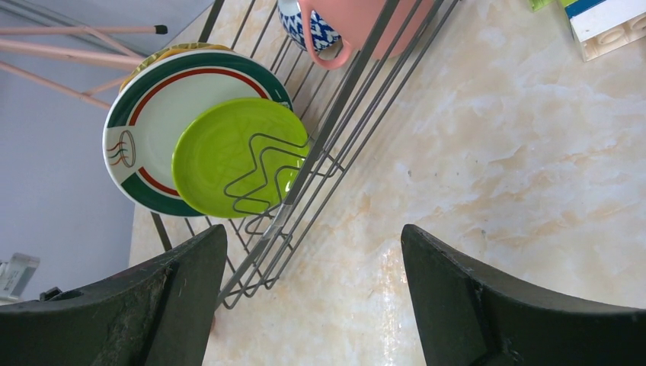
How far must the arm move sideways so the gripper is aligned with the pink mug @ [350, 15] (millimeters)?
Roughly 27 mm right.
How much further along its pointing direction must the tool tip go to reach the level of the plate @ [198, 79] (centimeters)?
20.3 cm in the pointing direction.
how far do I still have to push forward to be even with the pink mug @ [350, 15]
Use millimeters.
Estimated 192 mm.
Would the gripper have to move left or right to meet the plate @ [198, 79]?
Left, judging by the image.
